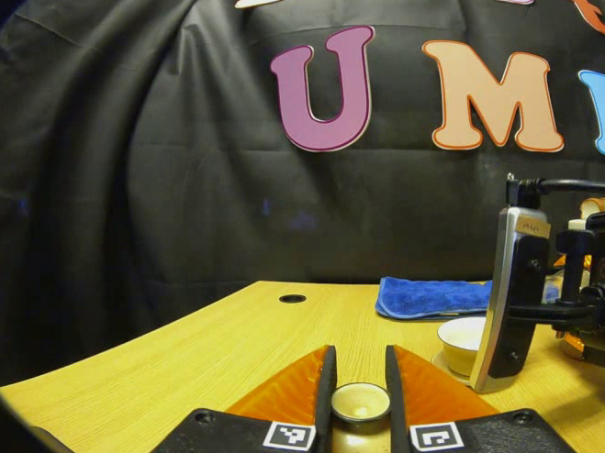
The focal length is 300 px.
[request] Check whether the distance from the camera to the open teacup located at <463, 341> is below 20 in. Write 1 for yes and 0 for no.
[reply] 1
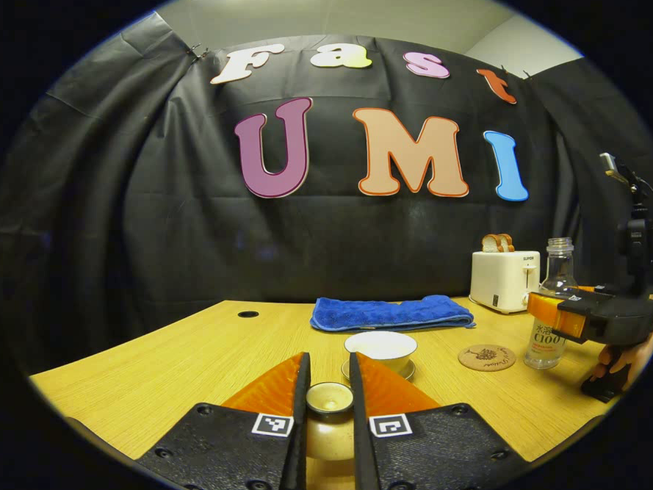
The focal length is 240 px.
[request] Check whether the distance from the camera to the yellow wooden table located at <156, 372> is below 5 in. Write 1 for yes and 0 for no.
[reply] 0
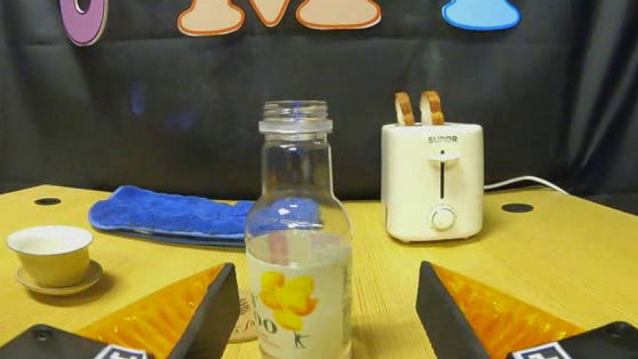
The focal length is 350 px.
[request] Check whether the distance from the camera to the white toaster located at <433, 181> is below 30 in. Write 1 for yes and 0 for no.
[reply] 1
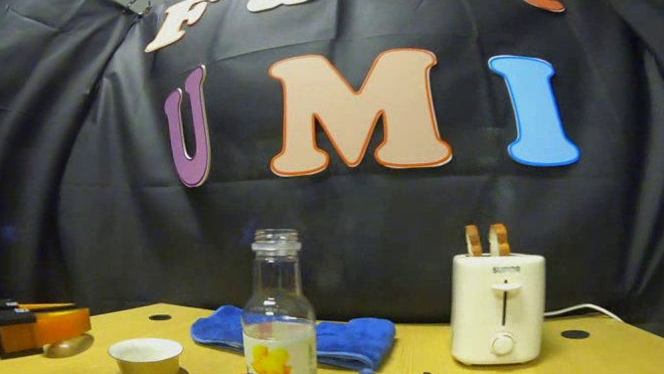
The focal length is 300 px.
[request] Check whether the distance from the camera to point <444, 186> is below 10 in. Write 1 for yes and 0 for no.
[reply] 0
